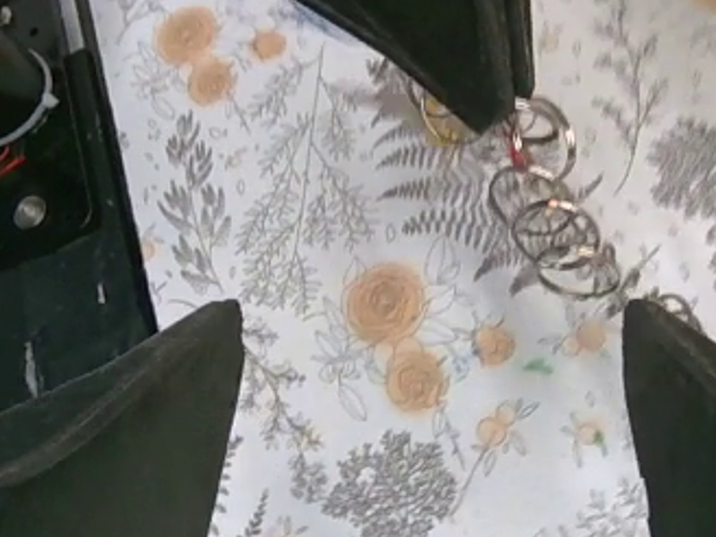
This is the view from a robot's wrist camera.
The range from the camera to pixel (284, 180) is 45.6 centimeters.
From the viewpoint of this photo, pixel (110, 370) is 11.3 centimeters away.
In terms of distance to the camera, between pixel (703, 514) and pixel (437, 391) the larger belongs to pixel (437, 391).
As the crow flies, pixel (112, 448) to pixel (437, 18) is 12.2 centimeters.
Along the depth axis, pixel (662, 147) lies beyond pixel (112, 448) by 29.9 centimeters.
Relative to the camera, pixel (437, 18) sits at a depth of 18.3 centimeters.
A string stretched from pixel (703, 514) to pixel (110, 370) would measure 7.6 centimeters.
